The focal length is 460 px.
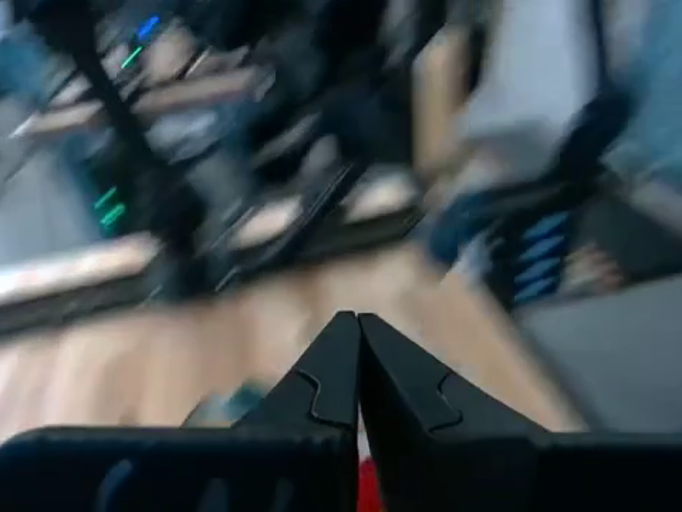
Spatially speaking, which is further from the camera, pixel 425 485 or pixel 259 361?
pixel 259 361

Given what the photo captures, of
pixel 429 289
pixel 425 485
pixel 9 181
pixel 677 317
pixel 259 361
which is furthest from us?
pixel 9 181

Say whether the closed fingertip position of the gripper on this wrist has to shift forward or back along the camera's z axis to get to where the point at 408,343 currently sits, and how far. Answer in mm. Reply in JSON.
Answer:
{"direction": "back", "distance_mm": 21}

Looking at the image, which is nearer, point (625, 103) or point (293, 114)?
point (293, 114)

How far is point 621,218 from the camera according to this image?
199.8 centimetres

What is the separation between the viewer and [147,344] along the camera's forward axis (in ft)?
1.909

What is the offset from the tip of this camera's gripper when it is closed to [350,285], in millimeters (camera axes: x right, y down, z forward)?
(8, 19, 514)

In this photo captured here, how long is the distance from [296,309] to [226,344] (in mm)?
100

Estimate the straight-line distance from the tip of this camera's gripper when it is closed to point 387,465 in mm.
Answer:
36

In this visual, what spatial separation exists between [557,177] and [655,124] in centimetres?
172.2

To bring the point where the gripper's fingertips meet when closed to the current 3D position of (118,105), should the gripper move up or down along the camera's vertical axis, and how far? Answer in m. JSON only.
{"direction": "up", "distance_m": 0.190}

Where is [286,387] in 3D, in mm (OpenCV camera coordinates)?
(-8, 20, 69)

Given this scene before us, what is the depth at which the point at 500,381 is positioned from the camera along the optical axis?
0.478 meters

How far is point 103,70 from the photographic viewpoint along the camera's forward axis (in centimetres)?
48.8

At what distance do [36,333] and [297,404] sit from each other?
709 mm

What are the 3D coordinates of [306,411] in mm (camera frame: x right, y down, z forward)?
(-5, 21, 62)

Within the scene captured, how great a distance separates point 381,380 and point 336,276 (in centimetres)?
56.3

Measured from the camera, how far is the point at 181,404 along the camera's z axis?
1.649ft

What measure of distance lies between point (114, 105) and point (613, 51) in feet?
2.040

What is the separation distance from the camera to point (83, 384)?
538mm

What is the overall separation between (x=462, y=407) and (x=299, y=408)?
0.074 ft

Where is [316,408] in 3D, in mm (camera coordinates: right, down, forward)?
(-3, 21, 62)

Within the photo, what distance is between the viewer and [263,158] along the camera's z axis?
288 millimetres

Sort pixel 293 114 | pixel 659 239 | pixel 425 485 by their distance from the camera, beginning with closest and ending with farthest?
pixel 425 485 < pixel 293 114 < pixel 659 239

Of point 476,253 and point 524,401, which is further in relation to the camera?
point 476,253

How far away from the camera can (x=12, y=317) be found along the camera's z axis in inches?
24.70

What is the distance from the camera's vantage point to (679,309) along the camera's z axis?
1569 mm
